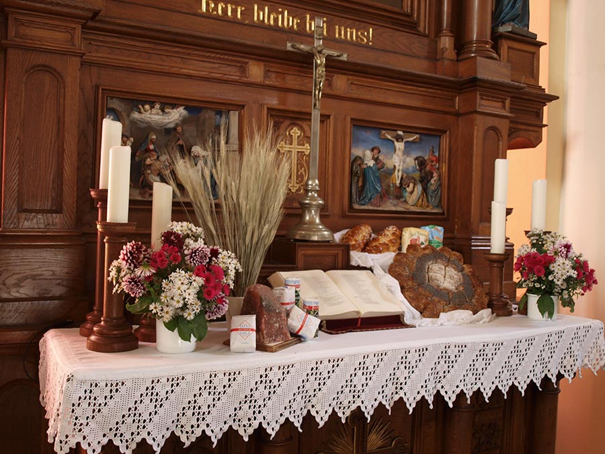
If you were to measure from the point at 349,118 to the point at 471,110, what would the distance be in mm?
979

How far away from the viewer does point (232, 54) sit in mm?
3797

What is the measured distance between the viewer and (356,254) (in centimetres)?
388

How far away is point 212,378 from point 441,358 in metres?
1.20

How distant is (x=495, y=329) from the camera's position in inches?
132

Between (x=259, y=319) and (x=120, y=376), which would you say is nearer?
(x=120, y=376)

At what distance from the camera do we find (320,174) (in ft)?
13.7

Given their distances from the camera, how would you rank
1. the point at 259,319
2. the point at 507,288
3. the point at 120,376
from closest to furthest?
1. the point at 120,376
2. the point at 259,319
3. the point at 507,288

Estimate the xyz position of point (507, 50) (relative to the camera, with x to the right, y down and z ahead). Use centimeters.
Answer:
(163, -140, 499)

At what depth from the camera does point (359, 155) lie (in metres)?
4.30

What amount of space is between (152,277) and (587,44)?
518 centimetres

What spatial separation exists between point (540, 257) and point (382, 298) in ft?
3.32

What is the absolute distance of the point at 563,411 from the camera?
579 centimetres

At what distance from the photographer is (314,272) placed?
341 centimetres

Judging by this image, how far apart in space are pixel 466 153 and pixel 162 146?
224 centimetres

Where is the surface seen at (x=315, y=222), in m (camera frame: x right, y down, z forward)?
(0.08, -0.02, 3.68)

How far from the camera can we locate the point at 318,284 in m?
3.32

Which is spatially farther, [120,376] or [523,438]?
[523,438]

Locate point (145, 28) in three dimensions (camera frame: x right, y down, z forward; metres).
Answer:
(-0.87, -1.10, 3.48)

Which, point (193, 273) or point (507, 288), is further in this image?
point (507, 288)

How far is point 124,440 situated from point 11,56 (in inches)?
76.5

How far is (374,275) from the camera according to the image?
3.67 m

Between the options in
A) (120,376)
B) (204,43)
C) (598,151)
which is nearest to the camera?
(120,376)
